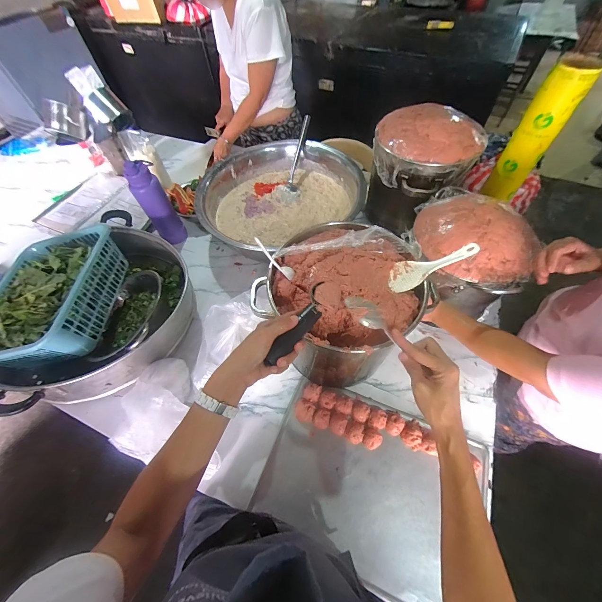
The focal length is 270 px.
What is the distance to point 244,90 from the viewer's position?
113.8cm

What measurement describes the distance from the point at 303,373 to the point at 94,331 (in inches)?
21.32

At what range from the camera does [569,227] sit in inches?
75.43

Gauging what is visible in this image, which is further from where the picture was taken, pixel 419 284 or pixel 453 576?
pixel 419 284

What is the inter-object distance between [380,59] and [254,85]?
83.0 cm

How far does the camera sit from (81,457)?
1.299m

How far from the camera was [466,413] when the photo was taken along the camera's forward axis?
2.139ft

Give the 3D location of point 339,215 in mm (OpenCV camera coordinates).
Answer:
(131, -292, 910)

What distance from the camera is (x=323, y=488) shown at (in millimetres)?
595

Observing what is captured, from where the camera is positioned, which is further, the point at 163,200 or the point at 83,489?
the point at 83,489

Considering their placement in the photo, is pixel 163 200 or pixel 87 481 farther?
pixel 87 481

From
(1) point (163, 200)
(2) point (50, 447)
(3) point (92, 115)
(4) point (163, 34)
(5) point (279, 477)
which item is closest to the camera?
(5) point (279, 477)

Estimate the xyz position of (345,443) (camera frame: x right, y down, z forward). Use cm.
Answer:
(10.5, 33.5, 63.1)

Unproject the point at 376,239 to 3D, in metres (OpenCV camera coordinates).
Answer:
(0.160, -0.129, 0.564)

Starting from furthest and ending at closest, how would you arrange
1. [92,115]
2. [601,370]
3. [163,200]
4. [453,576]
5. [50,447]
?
[50,447], [92,115], [163,200], [601,370], [453,576]

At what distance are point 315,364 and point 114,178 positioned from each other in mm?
1220

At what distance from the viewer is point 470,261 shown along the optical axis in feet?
1.878

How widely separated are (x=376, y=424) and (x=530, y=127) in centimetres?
82.8

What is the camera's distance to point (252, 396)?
700 millimetres

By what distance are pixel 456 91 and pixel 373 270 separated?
1.438m

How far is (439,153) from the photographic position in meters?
0.693

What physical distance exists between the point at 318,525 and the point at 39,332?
29.64 inches

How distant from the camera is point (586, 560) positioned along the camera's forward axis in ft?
3.276
